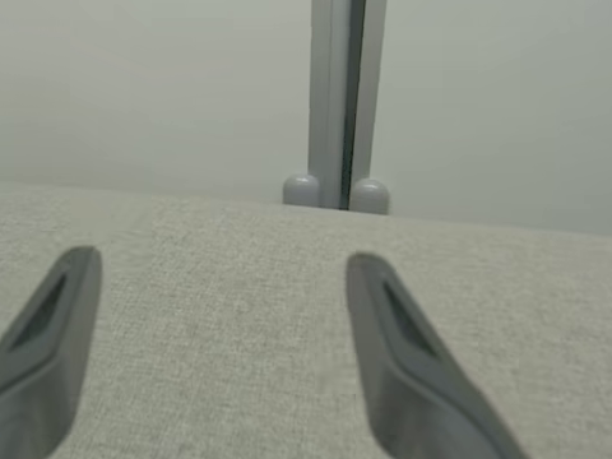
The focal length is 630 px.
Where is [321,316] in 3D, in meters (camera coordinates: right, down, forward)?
(0.006, 0.037, 0.267)

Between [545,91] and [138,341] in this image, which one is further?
[545,91]

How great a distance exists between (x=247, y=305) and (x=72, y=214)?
141 mm

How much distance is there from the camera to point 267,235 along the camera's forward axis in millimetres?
338

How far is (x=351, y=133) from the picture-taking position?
647 millimetres

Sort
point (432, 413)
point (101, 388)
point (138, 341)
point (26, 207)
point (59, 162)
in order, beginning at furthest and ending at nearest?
point (59, 162), point (26, 207), point (138, 341), point (101, 388), point (432, 413)

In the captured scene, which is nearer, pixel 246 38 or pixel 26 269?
pixel 26 269

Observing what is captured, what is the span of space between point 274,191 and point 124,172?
0.176 meters

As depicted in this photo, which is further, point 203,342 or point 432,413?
point 203,342

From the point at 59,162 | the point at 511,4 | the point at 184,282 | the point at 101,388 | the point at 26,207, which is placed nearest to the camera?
the point at 101,388

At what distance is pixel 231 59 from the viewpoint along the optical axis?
1.995 feet

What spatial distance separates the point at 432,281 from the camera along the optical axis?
29.7 cm

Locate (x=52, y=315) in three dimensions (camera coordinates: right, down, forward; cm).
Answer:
(-3.7, 1.3, 8.7)

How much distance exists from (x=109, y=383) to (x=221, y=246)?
0.110m

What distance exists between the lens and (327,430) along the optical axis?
8.30 inches

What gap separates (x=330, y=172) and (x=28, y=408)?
0.596 meters

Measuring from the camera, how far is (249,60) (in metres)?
0.607

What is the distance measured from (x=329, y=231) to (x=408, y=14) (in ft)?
0.977

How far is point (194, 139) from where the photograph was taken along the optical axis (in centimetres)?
66.1

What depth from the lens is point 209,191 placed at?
0.691 meters

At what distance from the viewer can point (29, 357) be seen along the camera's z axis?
3.03 inches

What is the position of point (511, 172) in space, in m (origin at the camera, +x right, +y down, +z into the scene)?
(0.193, -0.054, 0.622)

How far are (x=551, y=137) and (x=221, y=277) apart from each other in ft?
1.366
